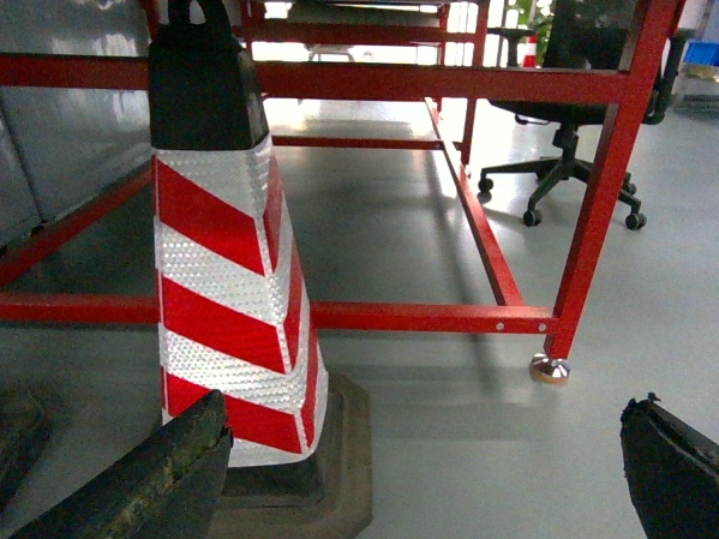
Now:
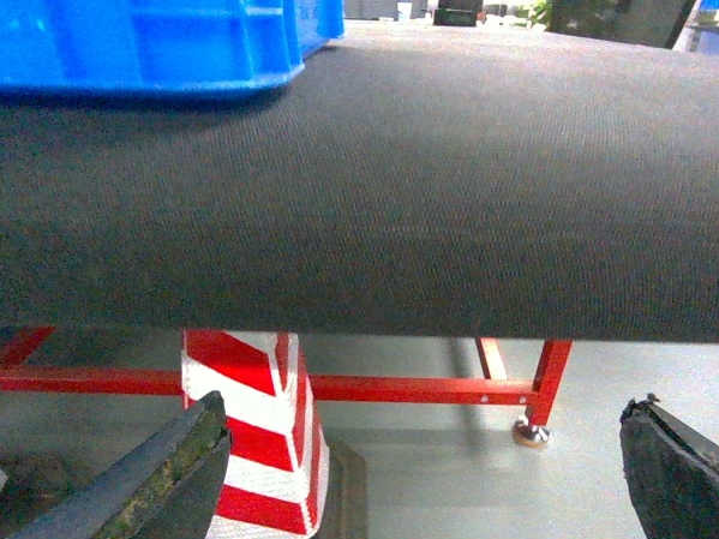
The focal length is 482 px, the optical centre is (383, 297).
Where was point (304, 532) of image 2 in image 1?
[298, 451]
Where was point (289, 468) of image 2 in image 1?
[281, 370]
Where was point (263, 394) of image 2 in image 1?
[250, 274]
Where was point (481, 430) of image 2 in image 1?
[495, 363]
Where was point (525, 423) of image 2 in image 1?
[543, 359]
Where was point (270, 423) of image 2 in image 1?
[259, 311]
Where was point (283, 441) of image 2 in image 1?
[274, 335]
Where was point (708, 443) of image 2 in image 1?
on the gripper
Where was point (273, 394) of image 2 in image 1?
[262, 274]
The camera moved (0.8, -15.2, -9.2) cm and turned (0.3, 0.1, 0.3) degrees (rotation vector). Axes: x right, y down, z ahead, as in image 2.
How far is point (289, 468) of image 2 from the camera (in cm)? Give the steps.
Match in image 1: (281, 370)
Lens distortion: small
With the camera's turn undone = (281, 370) rotated by (-0.3, -0.1, -0.3) degrees = (280, 373)
Disparity in y = 373 - 468 = -95 px
Pixels from centre = 373 - 297 = 76 px
Depth = (focal length * move down - pixels from centre * move ahead) / disparity = (482 * (-15.2) - 76 * (-9.2)) / (-95) = (-7326.4 - (-699.2)) / (-95) = -6627.2 / (-95) = 69.8 cm
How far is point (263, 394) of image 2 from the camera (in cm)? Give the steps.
Match in image 1: (250, 274)
Lens distortion: small
With the camera's turn undone = (250, 274) rotated by (-0.3, -0.1, -0.3) degrees = (249, 277)
Disparity in y = 277 - 394 = -117 px
Pixels from centre = 277 - 297 = -20 px
Depth = (focal length * move down - pixels from centre * move ahead) / disparity = (482 * (-15.2) - (-20) * (-9.2)) / (-117) = (-7326.4 - 184) / (-117) = -7510.4 / (-117) = 64.2 cm
